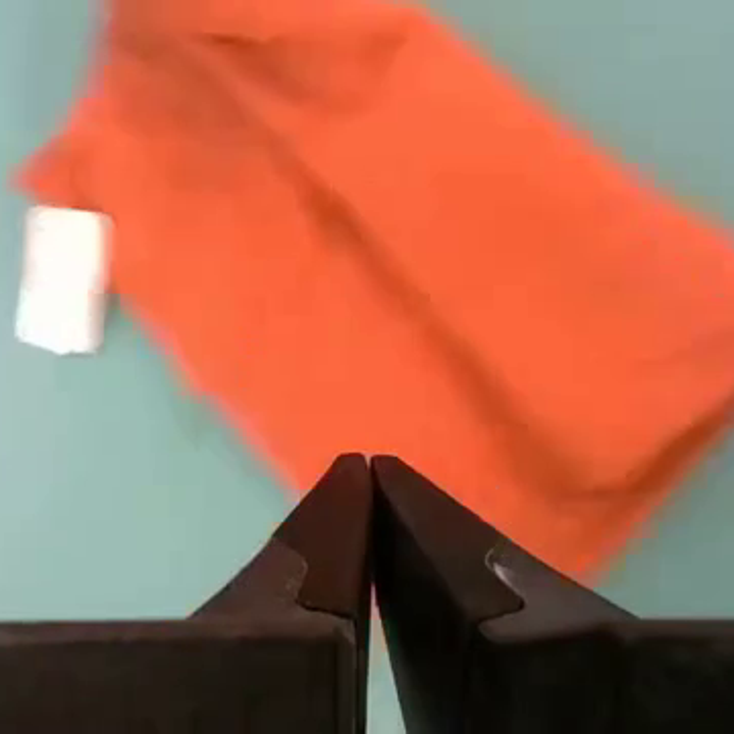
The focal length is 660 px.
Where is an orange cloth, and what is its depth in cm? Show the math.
Position in the image: (425, 286)
Opposite edges: (266, 453), (522, 90)
Size in pixels = √((522 − 266)² + (453 − 90)²) = 444 px
True size ≈ 14.3 cm
Distance from the camera = focal length × true size ÷ size in pixels = 660 × 14.3 ÷ 444 = 21.3 cm
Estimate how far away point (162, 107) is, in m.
0.258
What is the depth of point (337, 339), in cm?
21.9
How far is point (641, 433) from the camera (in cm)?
17.1
